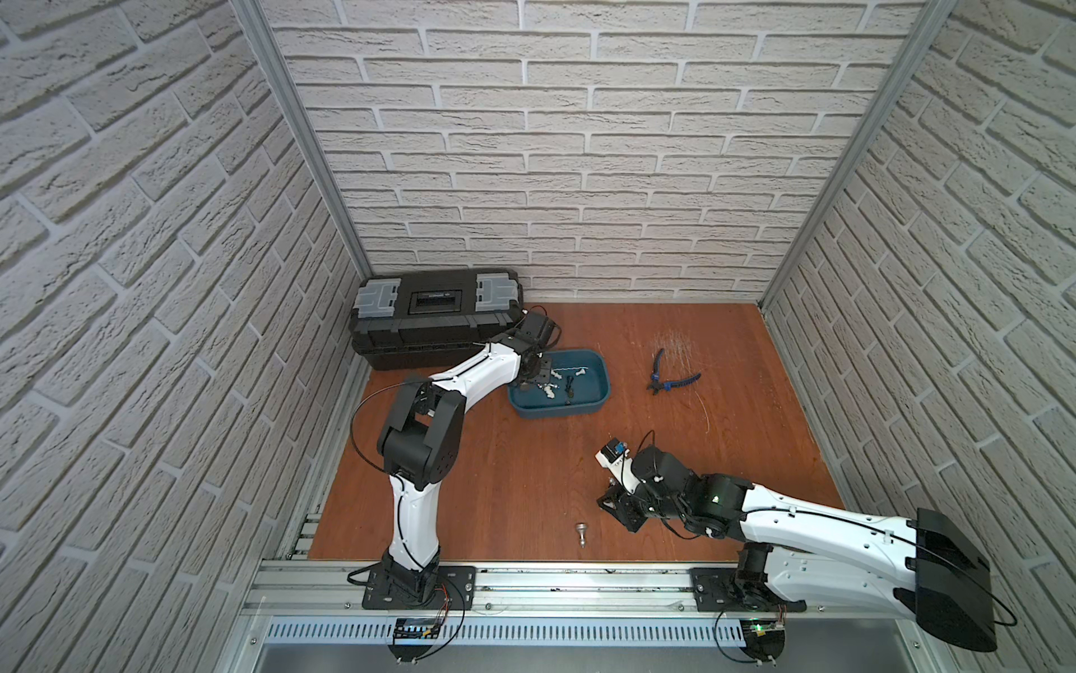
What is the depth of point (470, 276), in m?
1.03
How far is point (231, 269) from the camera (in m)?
0.69
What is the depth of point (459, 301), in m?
0.98
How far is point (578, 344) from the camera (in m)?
1.13
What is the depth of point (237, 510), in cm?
71.4
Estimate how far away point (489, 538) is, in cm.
81.7
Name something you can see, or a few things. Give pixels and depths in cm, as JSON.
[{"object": "blue handled pliers", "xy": [655, 385], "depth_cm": 103.2}]
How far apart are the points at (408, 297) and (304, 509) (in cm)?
52.5
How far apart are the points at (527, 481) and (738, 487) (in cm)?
45.5
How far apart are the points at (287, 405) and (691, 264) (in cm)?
106.6
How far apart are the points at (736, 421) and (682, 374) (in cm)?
17.1
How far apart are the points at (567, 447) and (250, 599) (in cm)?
66.2
